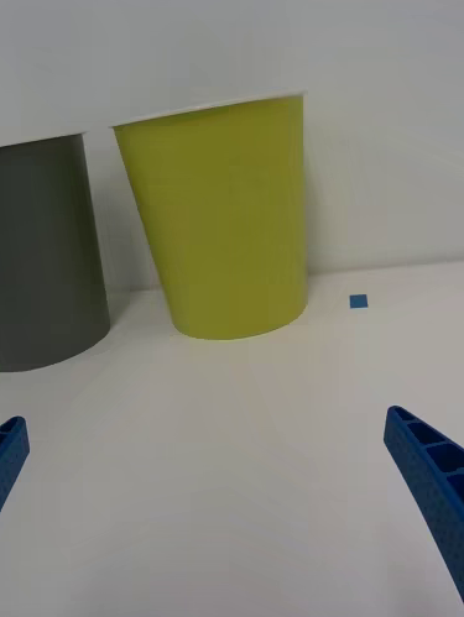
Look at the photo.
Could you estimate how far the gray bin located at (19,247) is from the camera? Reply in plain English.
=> I'd say 45.6 cm.
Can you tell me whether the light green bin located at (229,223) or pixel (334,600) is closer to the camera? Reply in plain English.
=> Pixel (334,600), I think.
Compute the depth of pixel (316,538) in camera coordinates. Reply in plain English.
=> Pixel (316,538) sits about 26.7 cm away.
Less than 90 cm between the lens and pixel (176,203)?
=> yes
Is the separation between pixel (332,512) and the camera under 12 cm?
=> no
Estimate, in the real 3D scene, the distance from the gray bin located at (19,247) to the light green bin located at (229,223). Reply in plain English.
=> My estimate is 20.4 cm.
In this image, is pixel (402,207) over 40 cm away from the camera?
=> yes
